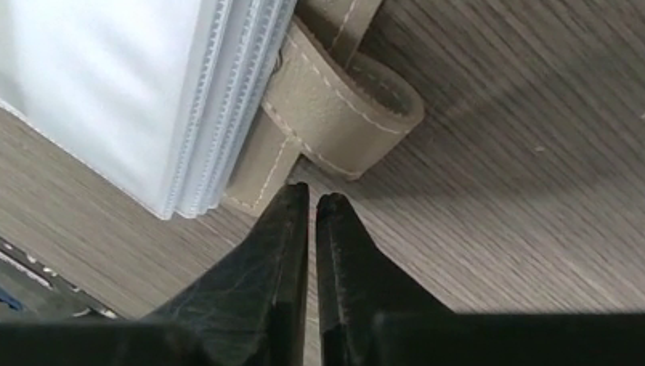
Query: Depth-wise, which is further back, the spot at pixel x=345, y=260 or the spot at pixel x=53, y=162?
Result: the spot at pixel x=53, y=162
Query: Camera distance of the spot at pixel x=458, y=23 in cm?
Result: about 10.4 centimeters
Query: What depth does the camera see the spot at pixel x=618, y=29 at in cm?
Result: about 9.4 centimeters
